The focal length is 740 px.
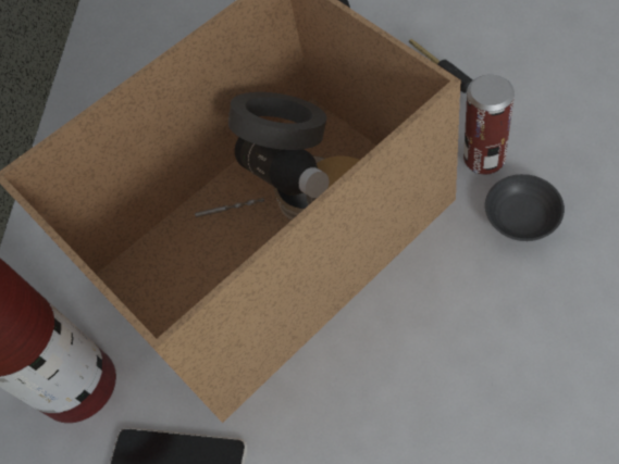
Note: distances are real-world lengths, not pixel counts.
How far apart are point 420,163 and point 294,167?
13.6 cm

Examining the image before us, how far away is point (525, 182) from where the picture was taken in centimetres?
87.6

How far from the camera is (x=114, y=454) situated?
2.618ft

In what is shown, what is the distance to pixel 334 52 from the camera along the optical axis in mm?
865

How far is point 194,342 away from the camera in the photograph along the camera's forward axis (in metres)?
0.66

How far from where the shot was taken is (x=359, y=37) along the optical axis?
79.4 cm

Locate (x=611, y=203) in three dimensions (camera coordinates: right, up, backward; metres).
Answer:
(0.366, 0.034, -0.864)

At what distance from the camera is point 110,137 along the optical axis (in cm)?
79.9

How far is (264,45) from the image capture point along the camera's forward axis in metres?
0.88

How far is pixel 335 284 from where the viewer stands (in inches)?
31.29

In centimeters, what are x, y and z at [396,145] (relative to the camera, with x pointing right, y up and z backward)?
(8.3, 8.3, -69.9)

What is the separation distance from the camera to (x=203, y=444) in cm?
78.8

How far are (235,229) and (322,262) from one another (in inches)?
8.37

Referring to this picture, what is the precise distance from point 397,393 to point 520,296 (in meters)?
0.18

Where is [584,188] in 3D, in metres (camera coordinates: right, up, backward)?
(0.338, 0.054, -0.880)

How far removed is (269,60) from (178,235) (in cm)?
24.3
